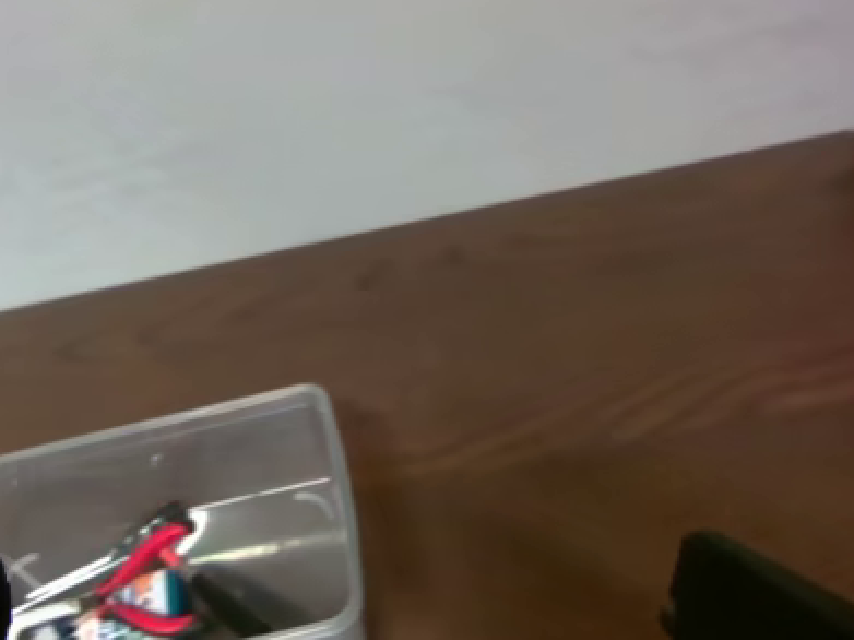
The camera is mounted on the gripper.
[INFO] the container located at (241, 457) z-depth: 536 mm
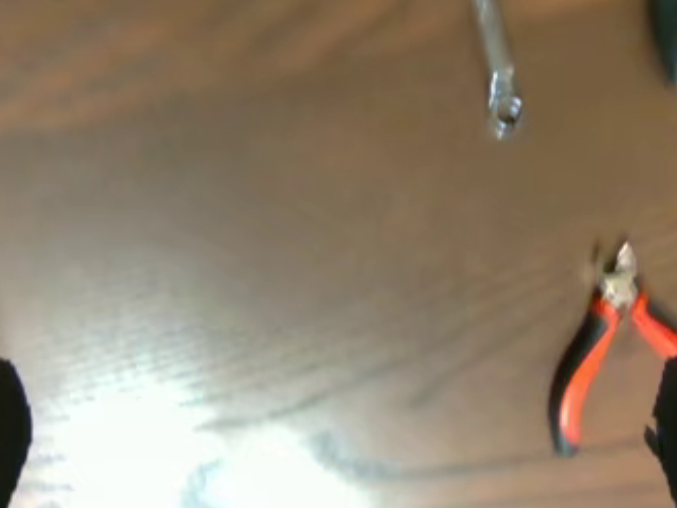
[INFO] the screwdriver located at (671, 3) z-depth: 309 mm
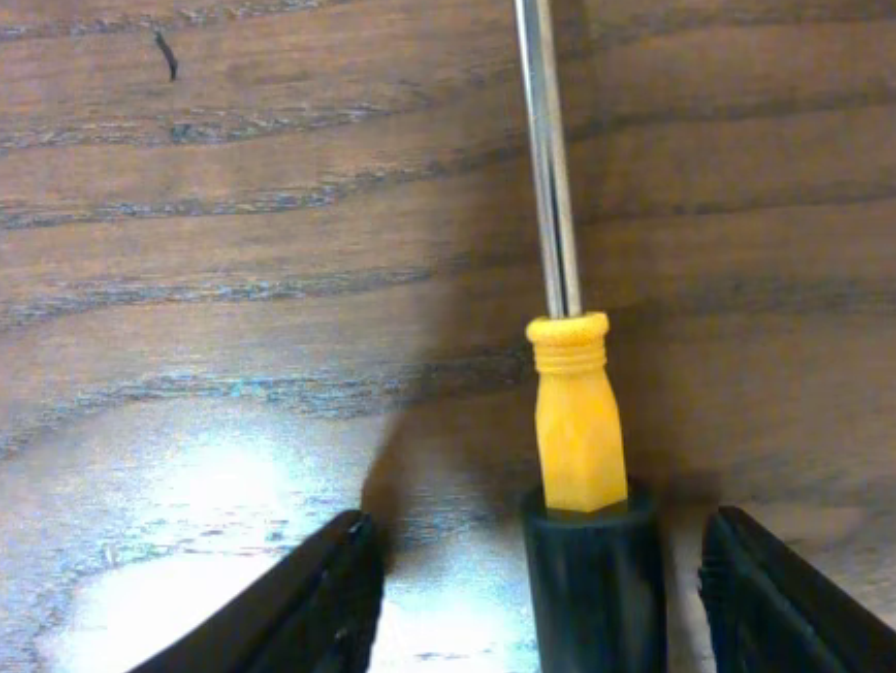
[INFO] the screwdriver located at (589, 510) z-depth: 85 mm
